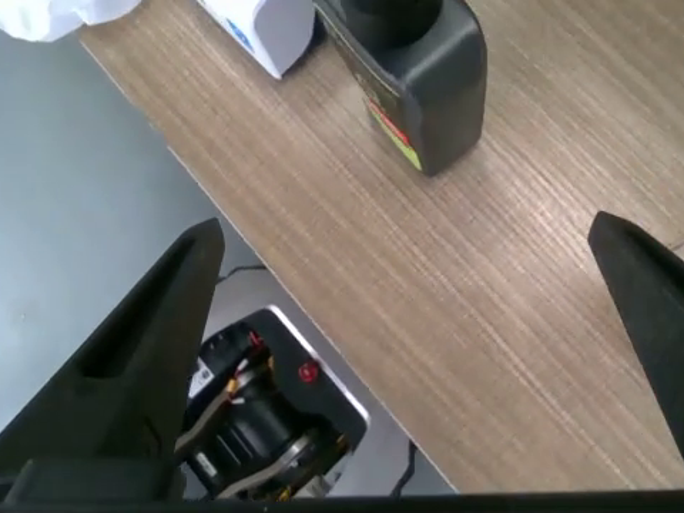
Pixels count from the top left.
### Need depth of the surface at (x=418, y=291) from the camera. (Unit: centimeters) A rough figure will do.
24 cm

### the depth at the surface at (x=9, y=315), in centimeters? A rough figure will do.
114 cm

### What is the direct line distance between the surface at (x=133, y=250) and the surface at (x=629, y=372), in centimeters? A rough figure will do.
107 cm

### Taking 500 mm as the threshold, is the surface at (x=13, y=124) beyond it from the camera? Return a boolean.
true

